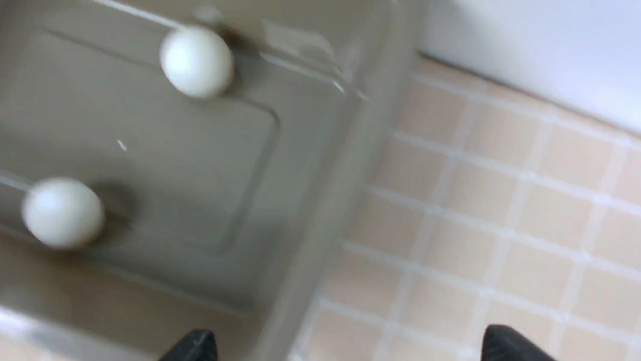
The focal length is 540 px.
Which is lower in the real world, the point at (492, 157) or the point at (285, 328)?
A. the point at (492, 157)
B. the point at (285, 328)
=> A
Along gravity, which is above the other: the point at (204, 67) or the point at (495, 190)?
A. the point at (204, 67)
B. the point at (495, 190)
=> A
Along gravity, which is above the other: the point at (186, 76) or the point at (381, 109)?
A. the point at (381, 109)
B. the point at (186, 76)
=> A
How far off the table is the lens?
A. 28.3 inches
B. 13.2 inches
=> B
